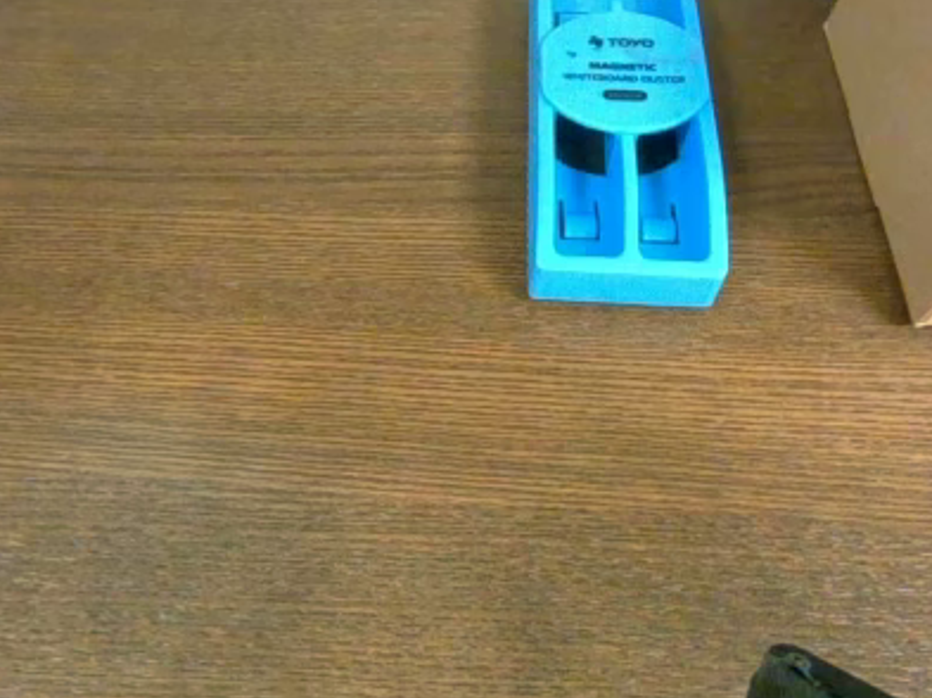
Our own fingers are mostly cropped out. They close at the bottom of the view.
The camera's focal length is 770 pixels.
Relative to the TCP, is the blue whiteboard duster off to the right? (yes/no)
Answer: Yes
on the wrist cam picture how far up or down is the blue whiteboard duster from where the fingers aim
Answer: Up 3.8 cm
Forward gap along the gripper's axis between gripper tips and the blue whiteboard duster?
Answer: 15.9 cm
